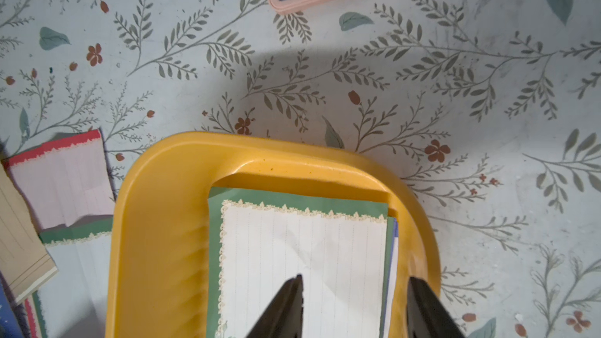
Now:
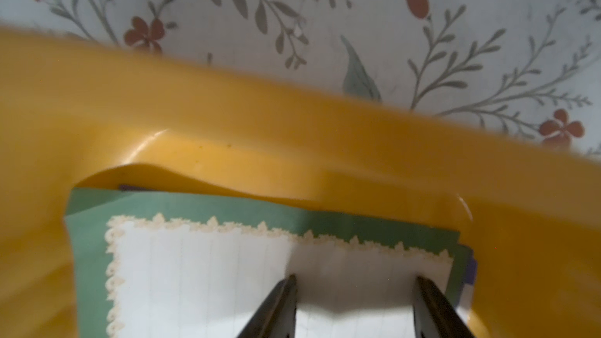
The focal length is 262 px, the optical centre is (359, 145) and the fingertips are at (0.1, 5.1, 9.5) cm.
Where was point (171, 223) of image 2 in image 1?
[245, 204]
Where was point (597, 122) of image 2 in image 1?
[456, 144]
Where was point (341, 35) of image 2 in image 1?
[322, 115]
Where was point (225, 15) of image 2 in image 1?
[274, 113]
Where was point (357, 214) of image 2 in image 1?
[331, 198]
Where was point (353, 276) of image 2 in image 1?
[332, 234]
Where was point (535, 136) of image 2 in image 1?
[424, 154]
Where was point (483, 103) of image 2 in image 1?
[392, 140]
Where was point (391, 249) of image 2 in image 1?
[351, 216]
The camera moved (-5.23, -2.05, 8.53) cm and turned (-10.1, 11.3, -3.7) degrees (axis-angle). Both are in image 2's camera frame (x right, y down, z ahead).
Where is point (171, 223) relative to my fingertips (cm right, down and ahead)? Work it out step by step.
Same point in image 1: (245, 204)
Lens distortion: small
Corrected for the turn = (245, 204) rotated by (10.1, -11.3, 3.7) degrees = (178, 151)
Shift in y = 151 - 223 = -72 px
Pixels from centre = 151 - 145 = 6 px
Depth = (focal length * move down - pixels from centre * move ahead) / shift = (262 * (-2.05) - 6 * 8.53) / (-72) = (-537.1 - 51.18) / (-72) = -588.28 / (-72) = 8.2 cm
Right of the camera = (x - centre x) * depth / focal length = (171 - 359) * 8.2 / 262 = -5.9 cm
Down from the camera = (y - centre y) * depth / focal length = (223 - 145) * 8.2 / 262 = 2.4 cm
From the fingertips = (right, down, depth) - fingertips = (-5.9, 2.4, 8.2) - (0.1, 5.1, 9.5) = (-6.0, -2.7, -1.3) cm
Would closing now pinch that exact spot? no
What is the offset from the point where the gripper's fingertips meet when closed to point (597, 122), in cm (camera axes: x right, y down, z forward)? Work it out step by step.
Same point in image 1: (456, 144)
Lens distortion: small
Corrected for the turn = (456, 144) rotated by (10.1, -11.3, 3.7) degrees = (403, 103)
Shift in x = 403 - 597 = -194 px
Pixels from centre = 403 - 359 = 44 px
Depth = (focal length * move right - pixels from centre * move ahead) / shift = (262 * (-5.23) - 44 * 8.53) / (-194) = (-1370.26 - 375.32) / (-194) = -1745.58 / (-194) = 9.0 cm
Right of the camera = (x - centre x) * depth / focal length = (597 - 359) * 9.0 / 262 = 8.2 cm
Down from the camera = (y - centre y) * depth / focal length = (122 - 145) * 9.0 / 262 = -0.8 cm
From the fingertips = (right, down, depth) - fingertips = (8.2, -0.8, 9.0) - (0.1, 5.1, 9.5) = (8.1, -5.9, -0.5) cm
Would closing now pinch that exact spot? no
